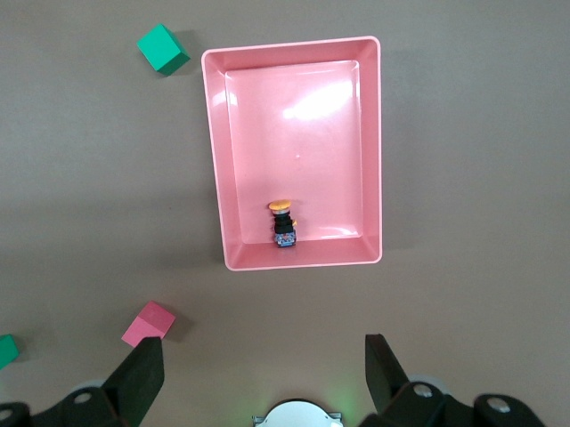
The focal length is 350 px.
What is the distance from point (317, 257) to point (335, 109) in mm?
245

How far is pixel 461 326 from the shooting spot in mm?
659

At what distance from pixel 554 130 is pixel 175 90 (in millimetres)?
633

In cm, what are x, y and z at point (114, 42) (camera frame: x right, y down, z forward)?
(-28.0, -28.1, 55.5)

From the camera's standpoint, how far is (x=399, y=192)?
23.60 inches

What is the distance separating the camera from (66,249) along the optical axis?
64.6 cm

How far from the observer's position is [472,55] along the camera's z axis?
54.2 cm

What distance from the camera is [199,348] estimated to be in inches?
27.12

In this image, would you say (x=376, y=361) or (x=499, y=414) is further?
(x=376, y=361)

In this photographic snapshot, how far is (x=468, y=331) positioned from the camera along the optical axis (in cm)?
66.0

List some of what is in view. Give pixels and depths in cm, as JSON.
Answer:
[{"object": "tray", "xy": [294, 133], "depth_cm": 58.1}]

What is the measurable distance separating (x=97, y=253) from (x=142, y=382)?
601 millimetres

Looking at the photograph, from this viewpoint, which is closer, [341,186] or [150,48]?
[150,48]

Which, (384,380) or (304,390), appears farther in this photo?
(304,390)

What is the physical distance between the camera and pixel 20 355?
0.707m

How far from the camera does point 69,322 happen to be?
26.95 inches

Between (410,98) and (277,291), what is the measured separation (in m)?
0.412

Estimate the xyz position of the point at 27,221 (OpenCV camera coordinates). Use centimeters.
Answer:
(-48.3, 1.3, 63.4)
